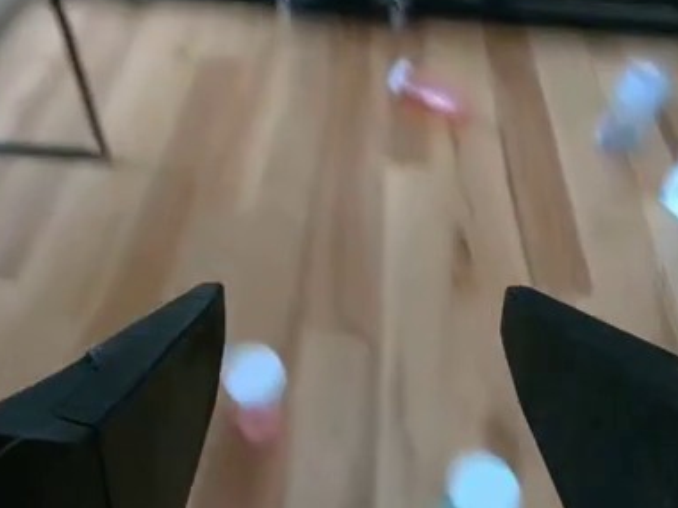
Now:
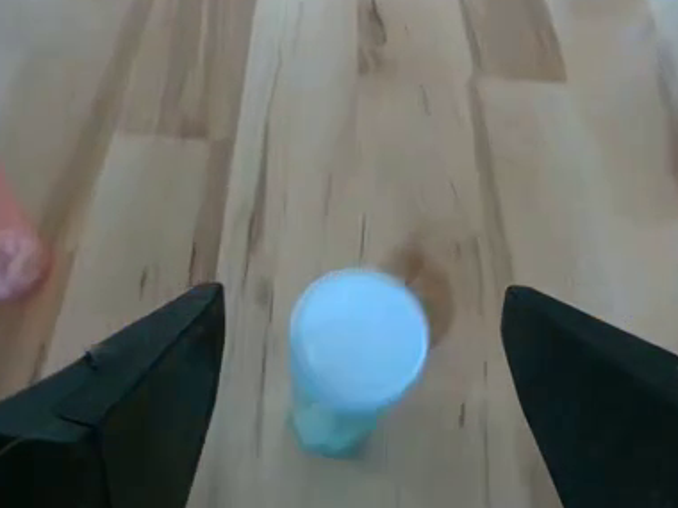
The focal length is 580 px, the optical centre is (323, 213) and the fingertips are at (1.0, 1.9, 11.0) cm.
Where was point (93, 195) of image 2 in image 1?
[299, 375]
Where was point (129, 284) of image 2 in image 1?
[328, 438]
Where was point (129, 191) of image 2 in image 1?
[320, 373]
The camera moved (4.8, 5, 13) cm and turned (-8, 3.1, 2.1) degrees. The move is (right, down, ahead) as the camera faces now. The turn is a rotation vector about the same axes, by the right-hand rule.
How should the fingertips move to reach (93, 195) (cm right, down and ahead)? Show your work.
Same point in image 1: (299, 375)
Lens distortion: small
Without the rotation = (299, 375) rotated by (8, -3.1, -2.1) degrees = (273, 292)
Disparity in x = 273 − 93 = 180 px
Pixels from centre = 273 − 323 = -50 px
Depth = (focal length × move right − pixels from centre × move ahead) / disparity = (580 × 4.8 − (-50) × 13) / 180 = (2784 − (-650)) / 180 = 3434 / 180 = 19.1 cm
Right of the camera = (x − centre x) × depth / focal length = (93 − 323) × 19.1 / 580 = -7.6 cm
Down from the camera = (y − centre y) × depth / focal length = (195 − 213) × 19.1 / 580 = -0.6 cm
Offset = (right, down, depth) − fingertips = (-7.6, -0.6, 19.1) − (1.0, 1.9, 11.0) = (-8.6, -2.5, 8.1) cm
Between the fingers? no
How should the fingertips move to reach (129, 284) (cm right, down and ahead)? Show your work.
Same point in image 1: (328, 438)
Lens distortion: small
Without the rotation = (328, 438) rotated by (8, -3.1, -2.1) degrees = (303, 349)
Disparity in x = 303 − 129 = 174 px
Pixels from centre = 303 − 323 = -20 px
Depth = (focal length × move right − pixels from centre × move ahead) / disparity = (580 × 4.8 − (-20) × 13) / 174 = (2784 − (-260)) / 174 = 3044 / 174 = 17.5 cm
Right of the camera = (x − centre x) × depth / focal length = (129 − 323) × 17.5 / 580 = -5.9 cm
Down from the camera = (y − centre y) × depth / focal length = (284 − 213) × 17.5 / 580 = 2.1 cm
Offset = (right, down, depth) − fingertips = (-5.9, 2.1, 17.5) − (1.0, 1.9, 11.0) = (-6.9, 0.2, 6.5) cm
Between the fingers? no
